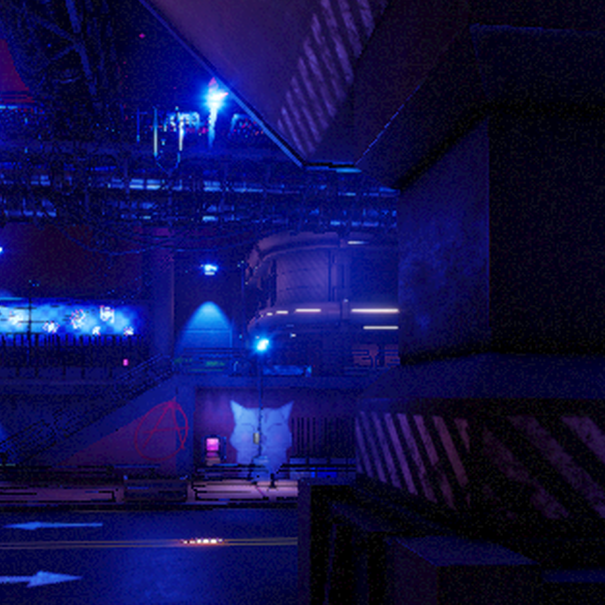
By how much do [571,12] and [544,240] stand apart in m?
1.59

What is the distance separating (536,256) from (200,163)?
63.1 feet

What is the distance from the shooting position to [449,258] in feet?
19.0

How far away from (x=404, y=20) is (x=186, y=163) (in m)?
17.9

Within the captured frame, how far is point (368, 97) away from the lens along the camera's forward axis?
6.99 m

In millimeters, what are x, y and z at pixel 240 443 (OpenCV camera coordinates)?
(-2894, 6511, 27398)

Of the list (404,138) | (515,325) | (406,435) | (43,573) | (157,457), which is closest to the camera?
(515,325)

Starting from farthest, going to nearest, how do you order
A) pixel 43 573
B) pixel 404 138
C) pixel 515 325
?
pixel 43 573 → pixel 404 138 → pixel 515 325

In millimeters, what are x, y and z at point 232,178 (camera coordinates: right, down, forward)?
(-2671, -4360, 23100)

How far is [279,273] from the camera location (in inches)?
1472

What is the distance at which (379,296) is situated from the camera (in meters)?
36.0

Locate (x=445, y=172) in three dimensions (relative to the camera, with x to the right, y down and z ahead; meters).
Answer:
(1.24, -1.12, 5.98)

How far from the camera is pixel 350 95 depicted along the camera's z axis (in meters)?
8.18

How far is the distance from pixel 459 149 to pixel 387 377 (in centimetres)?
232

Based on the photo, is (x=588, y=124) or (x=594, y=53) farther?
(x=588, y=124)

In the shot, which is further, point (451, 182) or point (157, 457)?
point (157, 457)

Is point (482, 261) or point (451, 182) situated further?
point (451, 182)

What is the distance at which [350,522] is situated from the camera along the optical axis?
534 cm

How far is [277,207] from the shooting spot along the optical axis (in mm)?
24391

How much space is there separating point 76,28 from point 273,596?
15.9 m

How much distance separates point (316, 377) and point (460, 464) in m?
24.0

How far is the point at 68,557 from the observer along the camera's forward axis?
13.6 meters

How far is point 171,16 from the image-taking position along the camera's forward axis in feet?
32.9
